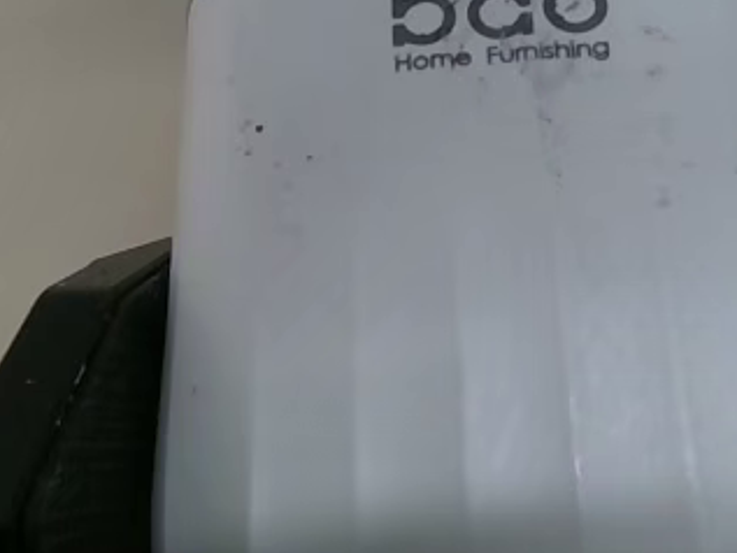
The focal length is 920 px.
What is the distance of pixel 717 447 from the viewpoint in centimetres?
6.4

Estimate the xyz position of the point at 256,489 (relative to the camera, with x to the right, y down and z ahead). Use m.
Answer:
(-0.008, 0.015, 0.068)

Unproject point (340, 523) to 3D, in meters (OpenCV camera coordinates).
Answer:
(-0.002, 0.017, 0.066)

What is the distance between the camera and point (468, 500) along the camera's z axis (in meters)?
0.065

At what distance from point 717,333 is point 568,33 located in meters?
0.029

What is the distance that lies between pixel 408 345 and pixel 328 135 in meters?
0.021

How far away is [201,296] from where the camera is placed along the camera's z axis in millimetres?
76

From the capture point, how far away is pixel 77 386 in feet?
0.225

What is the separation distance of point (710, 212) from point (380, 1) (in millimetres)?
35

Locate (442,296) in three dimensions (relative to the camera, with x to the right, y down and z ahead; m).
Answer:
(0.006, 0.001, 0.071)

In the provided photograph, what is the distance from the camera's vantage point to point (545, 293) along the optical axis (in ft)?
0.230

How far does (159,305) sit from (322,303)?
0.018 meters

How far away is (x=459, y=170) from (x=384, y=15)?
0.018 m

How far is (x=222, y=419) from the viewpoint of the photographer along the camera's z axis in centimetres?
7.1

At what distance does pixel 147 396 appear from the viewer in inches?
3.08

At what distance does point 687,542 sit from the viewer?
6.3 cm

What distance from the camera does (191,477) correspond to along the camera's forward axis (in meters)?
0.071
